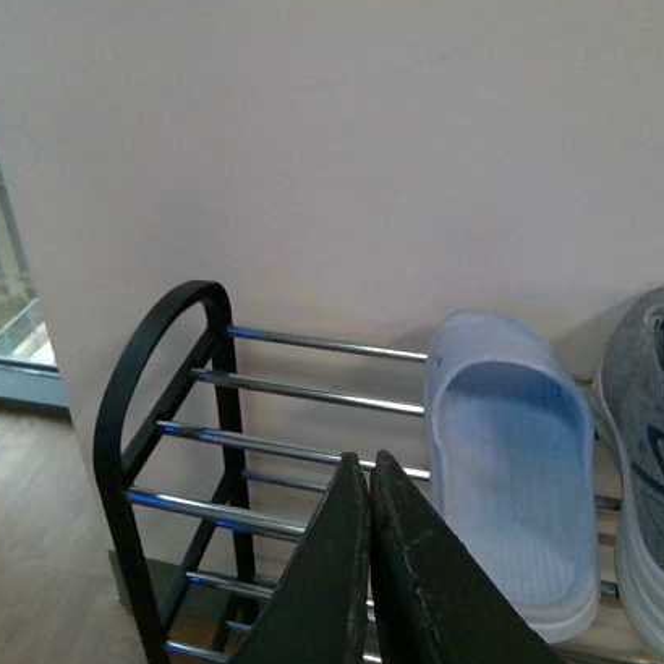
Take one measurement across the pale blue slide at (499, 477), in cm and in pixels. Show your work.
Actual span ≈ 8.7 cm
Endpoints: (431, 482), (591, 471)
Span in the image = √((591 - 431)² + (482 - 471)²) = 160 px
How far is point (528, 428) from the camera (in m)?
0.390
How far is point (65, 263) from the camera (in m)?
0.566
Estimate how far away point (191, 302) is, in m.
0.443
